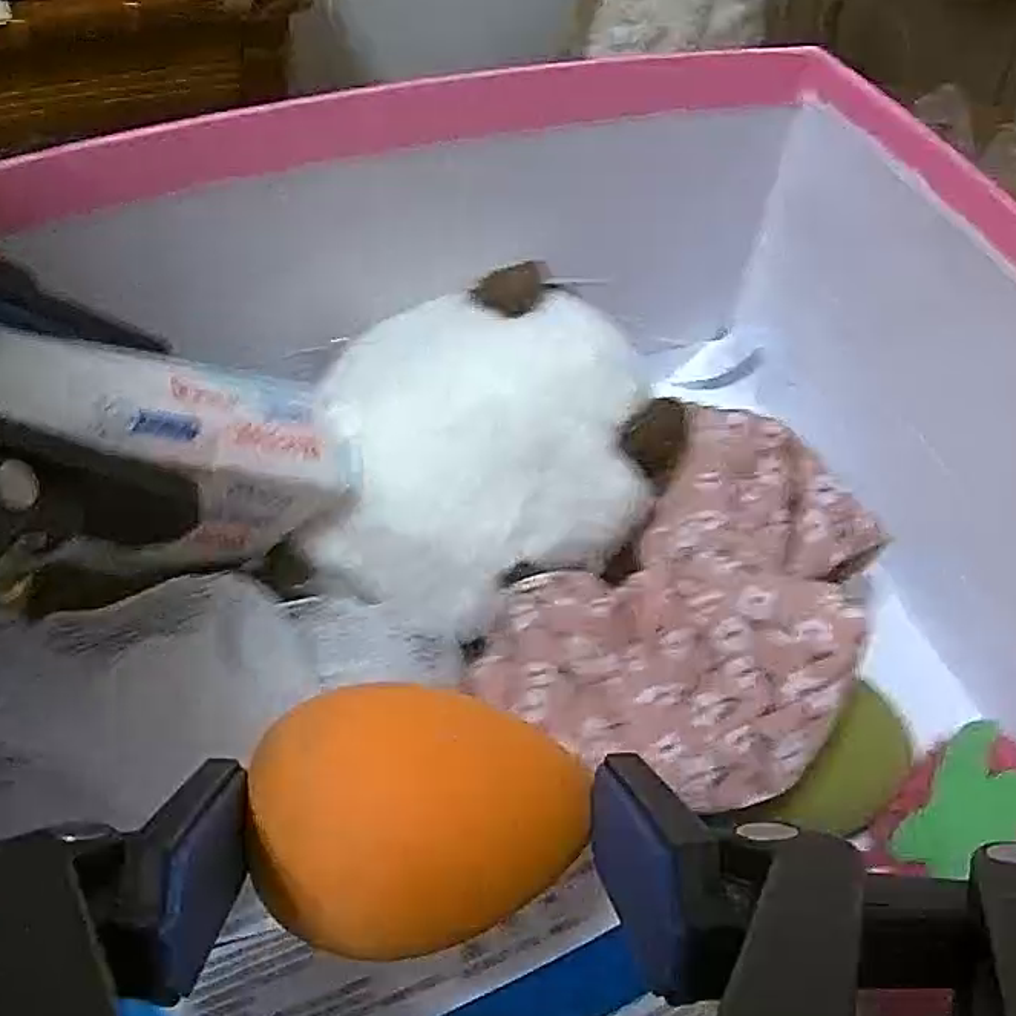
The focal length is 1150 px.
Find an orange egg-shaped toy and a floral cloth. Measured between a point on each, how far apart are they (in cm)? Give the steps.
Orange egg-shaped toy: at (405, 811), depth: about 13.4 cm
Floral cloth: at (721, 659), depth: about 19.8 cm
Difference across the image: about 5.6 cm
Depth difference = 19.8 - 13.4 = 6.4 cm
Straight-line distance = sqrt(difference across the image^2 + depth difference^2) = sqrt(5.6^2 + 6.4^2) = 8.5 cm
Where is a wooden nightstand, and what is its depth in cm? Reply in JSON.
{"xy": [167, 43], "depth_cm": 84.6}
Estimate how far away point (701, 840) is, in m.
0.107
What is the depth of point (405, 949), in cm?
13.5
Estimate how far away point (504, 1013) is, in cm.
19.4
